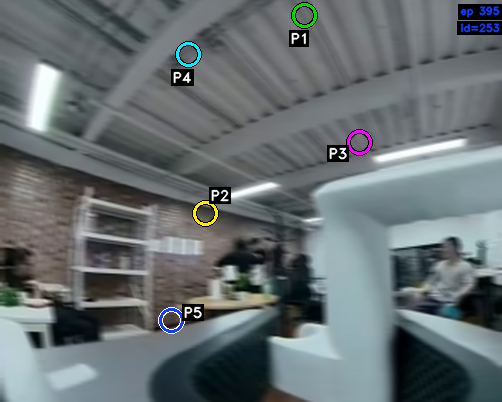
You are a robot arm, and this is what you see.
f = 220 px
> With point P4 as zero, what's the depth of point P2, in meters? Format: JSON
{"result_m": 3.03}
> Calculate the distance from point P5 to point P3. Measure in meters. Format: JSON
{"result_m": 4.56}
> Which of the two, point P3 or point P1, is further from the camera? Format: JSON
{"result": "point P3"}
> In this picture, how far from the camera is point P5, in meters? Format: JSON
{"result_m": 4.00}
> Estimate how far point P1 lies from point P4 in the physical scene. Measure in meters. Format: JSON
{"result_m": 1.16}
